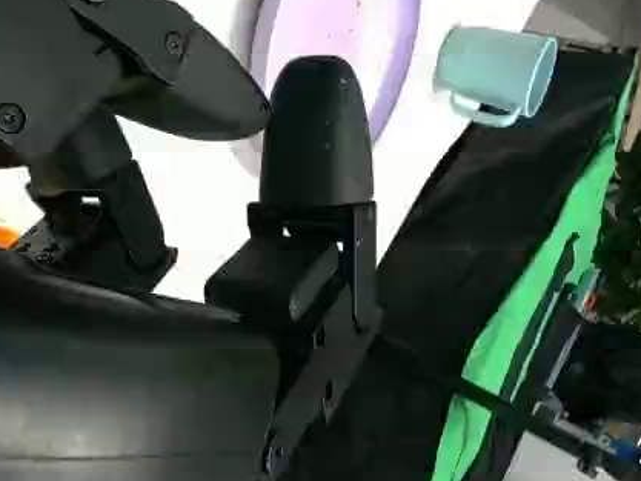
Find the distance between the point at (557, 321) and the point at (521, 109). Answer in cm. Answer: 91.2 centimeters
So how far away from us is the point at (455, 235) in this picture in cm? Answer: 102.0 centimeters
Can you tell how far the point at (421, 255) is from the camera in cm? Answer: 102.5 centimeters
Depth of the point at (521, 109) from the viewer in cm? Answer: 58.2 centimeters
Which one is less deep in the scene, the point at (443, 131) or the point at (571, 286)? Answer: the point at (443, 131)
Find the depth of the point at (398, 163). Answer in cm. Answer: 60.4 centimeters
I'd like the distance from the camera to the point at (557, 321). Answer in cm. Answer: 137.4 centimeters
